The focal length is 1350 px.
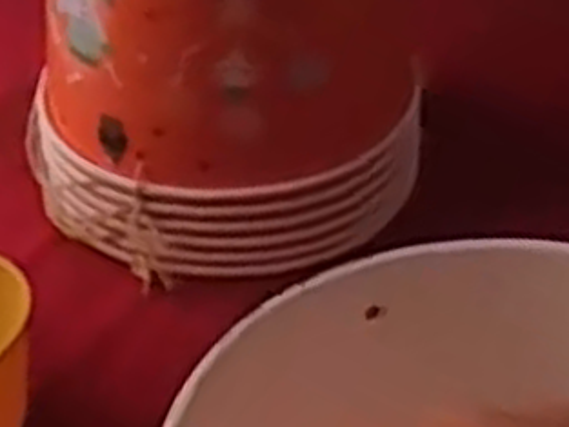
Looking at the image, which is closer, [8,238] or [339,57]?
[339,57]

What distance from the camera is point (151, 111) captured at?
512 mm

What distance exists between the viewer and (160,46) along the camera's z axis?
0.497m

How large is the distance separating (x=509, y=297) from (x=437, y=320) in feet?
0.065

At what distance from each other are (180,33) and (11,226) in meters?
0.135

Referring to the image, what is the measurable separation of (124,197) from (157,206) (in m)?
0.015

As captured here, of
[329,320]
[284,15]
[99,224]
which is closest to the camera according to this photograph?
[329,320]

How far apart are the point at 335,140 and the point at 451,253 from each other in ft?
0.617

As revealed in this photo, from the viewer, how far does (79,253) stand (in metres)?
0.563

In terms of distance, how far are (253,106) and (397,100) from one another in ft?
0.256

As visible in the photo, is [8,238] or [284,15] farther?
[8,238]

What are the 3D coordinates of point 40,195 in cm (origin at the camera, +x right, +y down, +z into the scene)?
(-10.7, -0.8, 58.9)

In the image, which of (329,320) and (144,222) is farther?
(144,222)

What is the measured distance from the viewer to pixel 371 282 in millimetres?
352

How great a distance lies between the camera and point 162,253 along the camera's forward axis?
0.538 meters

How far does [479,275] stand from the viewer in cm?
35.0

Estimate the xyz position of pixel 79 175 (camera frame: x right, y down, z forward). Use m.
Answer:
(-0.084, -0.016, 0.548)

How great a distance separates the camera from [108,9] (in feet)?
1.639

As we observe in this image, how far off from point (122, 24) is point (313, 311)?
188 mm

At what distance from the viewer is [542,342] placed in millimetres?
348

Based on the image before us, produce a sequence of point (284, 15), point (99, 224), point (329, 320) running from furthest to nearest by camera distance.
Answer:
1. point (99, 224)
2. point (284, 15)
3. point (329, 320)

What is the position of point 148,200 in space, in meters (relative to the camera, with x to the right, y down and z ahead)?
(-0.054, -0.005, 0.529)

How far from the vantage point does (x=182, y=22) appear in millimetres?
490
